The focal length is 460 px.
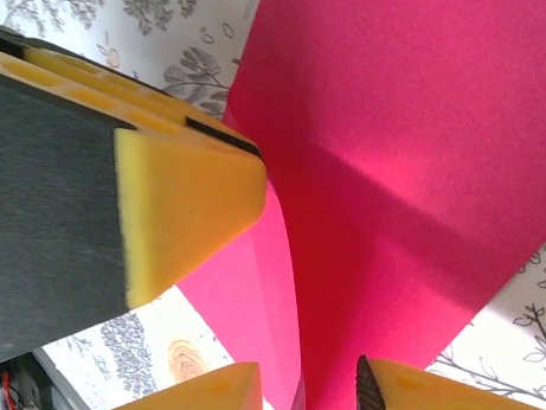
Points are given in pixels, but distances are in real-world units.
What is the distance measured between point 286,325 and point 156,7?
118mm

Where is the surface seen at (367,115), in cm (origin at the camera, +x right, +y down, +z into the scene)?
(2.3, -2.2, 11.2)

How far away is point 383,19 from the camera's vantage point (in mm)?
104

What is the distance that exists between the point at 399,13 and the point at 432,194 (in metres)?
0.041

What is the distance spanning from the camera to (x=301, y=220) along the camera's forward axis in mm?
135

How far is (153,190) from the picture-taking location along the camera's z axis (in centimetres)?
8.6

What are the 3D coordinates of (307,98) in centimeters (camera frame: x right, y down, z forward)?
(0.9, -2.9, 12.4)

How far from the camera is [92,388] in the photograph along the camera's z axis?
30.9 centimetres

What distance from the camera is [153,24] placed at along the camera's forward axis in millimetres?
167

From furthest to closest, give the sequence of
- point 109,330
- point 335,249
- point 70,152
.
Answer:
point 109,330
point 335,249
point 70,152

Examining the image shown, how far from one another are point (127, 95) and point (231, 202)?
0.128 feet

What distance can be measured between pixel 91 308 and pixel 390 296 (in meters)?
0.071

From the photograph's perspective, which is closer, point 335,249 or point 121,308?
point 121,308

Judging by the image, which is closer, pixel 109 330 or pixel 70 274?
pixel 70 274

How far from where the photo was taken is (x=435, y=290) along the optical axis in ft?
0.360

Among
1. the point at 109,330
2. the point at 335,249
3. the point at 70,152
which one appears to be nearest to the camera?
the point at 70,152

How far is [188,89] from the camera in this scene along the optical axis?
16.1cm

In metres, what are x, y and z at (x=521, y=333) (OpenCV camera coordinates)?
(0.055, 0.028, 0.098)

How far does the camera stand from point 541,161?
87 millimetres

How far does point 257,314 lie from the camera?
0.532ft

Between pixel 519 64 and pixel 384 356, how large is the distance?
3.17 inches

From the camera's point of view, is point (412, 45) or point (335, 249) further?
point (335, 249)

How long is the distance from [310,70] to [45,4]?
167mm
